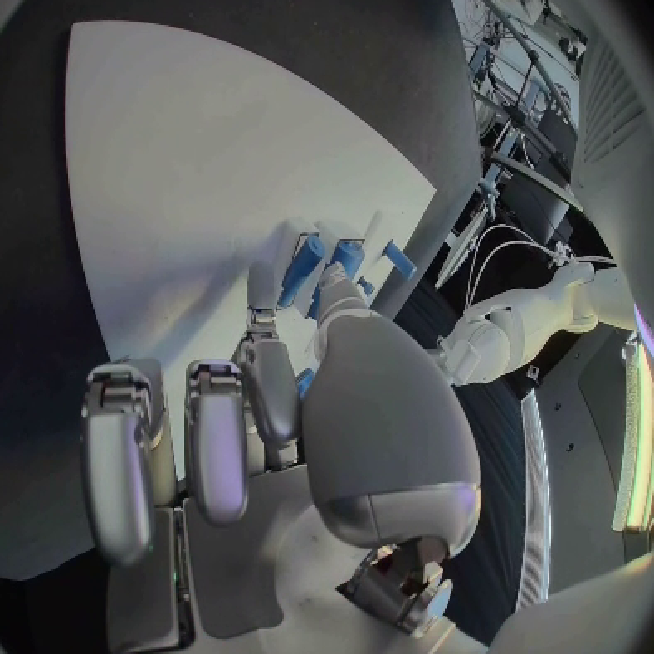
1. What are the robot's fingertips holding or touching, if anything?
Apparently a small blue and white object
2. What's the camera's distance to the surface at column 173, row 173? (in inches) Tell me briefly.
Approximately 2.7 inches.
3. How far back from the lens is the surface at column 357, row 113? (in inches) Tell me briefly.
Around 4.7 inches.
4. How far away does the point at column 186, row 176 sit from the point where this was shot? (in inches) Tell me briefly.
The point at column 186, row 176 sits about 2.9 inches away.
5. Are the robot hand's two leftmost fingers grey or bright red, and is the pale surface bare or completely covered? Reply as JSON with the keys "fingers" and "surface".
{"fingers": "grey", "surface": "mostly bare"}
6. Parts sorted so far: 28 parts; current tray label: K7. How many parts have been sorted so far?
So far, 28 parts have been sorted.
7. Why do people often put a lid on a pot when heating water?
A lid traps heat and steam, so the water boils sooner.
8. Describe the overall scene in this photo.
A grey and white robot hand reaches over a pale surface with a curved edge, where several small blue and white objects sit near its fingertips. A white robotic arm is visible to the right. Cables and dark equipment fill the background at the upper right.
